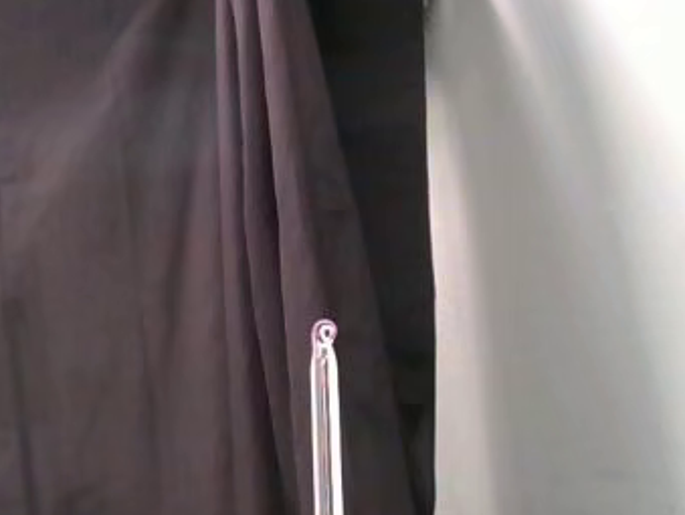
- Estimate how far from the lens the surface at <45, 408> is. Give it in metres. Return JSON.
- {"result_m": 1.103}
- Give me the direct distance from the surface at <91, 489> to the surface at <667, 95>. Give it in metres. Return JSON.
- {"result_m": 0.879}
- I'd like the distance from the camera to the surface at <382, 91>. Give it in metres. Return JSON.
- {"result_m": 1.285}
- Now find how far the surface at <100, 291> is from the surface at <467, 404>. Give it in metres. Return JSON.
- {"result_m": 0.606}
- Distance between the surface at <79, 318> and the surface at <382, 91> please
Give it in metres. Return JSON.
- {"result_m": 0.585}
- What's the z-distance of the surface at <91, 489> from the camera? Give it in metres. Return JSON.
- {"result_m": 1.085}
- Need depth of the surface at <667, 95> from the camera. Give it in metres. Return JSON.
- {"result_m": 0.868}
